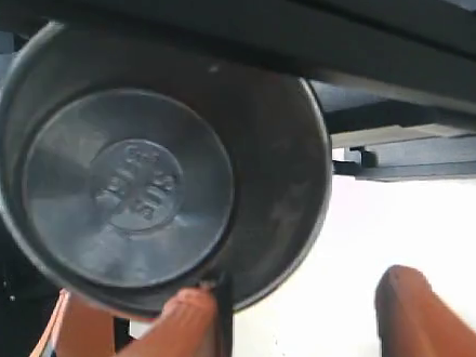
Looking at the image, does the mug at (132,188) sit to the right of the end effector? True or false? Answer: False.
Please estimate how far the mug at (132,188) lies ahead of the gripper tips along its pointing axis. Answer: Around 32 mm forward.
on the wrist cam picture how far up or down is the mug at (132,188) from where the fingers aim Answer: Approximately 16 mm up.
